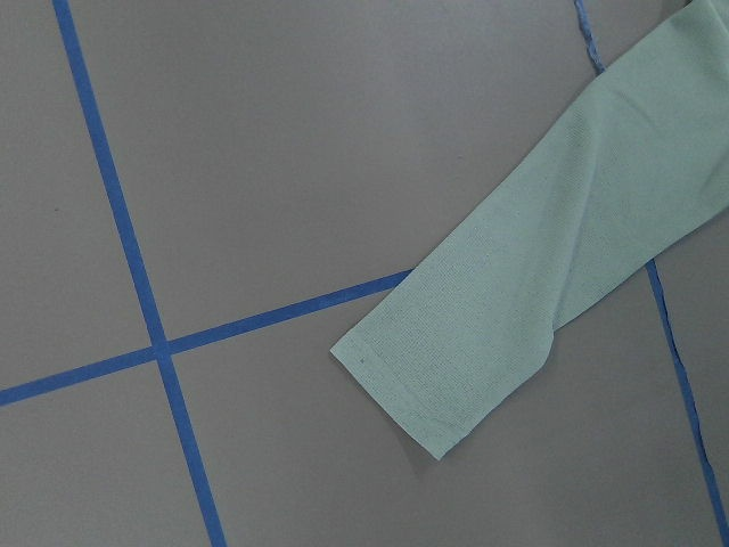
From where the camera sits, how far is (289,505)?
38.4 cm

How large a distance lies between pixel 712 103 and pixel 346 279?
372mm

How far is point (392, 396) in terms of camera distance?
1.312 feet

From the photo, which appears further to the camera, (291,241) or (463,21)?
(463,21)

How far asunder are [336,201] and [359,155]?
40 millimetres

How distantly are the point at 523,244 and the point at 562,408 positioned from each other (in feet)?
0.451

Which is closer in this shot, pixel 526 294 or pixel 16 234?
pixel 16 234

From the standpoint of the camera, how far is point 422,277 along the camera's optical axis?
410mm

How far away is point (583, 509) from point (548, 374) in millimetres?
114

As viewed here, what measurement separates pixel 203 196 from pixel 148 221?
0.042 meters

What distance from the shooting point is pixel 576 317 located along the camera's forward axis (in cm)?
43.9

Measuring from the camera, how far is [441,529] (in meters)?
0.406

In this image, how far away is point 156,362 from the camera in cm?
37.0

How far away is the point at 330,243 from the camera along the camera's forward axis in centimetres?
39.9

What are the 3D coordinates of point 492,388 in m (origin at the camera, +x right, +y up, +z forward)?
(0.100, -0.087, 0.416)

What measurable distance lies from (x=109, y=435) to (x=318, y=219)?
0.687 ft

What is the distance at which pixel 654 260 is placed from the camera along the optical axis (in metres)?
0.454

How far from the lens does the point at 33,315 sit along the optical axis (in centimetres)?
35.6

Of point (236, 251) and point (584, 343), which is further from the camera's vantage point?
point (584, 343)

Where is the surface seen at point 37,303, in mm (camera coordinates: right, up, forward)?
(-221, -18, 357)

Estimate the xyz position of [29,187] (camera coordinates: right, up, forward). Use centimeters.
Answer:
(-22.9, 6.1, 35.9)
